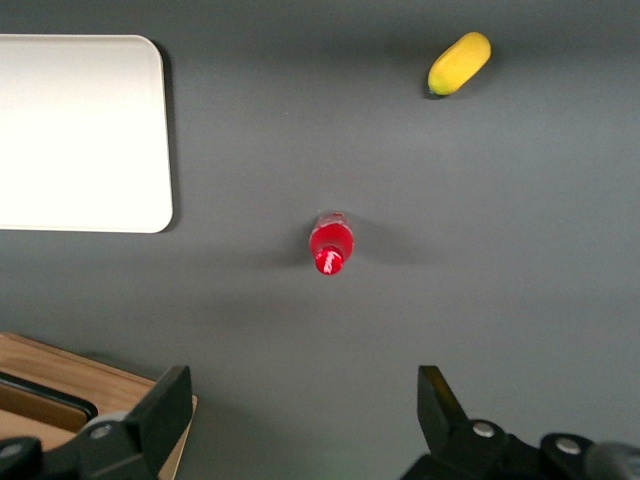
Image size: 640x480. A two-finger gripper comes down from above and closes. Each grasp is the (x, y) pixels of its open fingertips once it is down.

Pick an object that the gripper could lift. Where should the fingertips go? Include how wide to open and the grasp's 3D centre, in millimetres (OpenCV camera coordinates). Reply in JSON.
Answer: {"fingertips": [[306, 246], [356, 252]], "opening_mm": 53, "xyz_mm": [7, 10, 403]}

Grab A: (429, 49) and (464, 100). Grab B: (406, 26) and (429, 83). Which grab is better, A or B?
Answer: A

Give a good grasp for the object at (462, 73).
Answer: [[439, 47], [471, 85]]

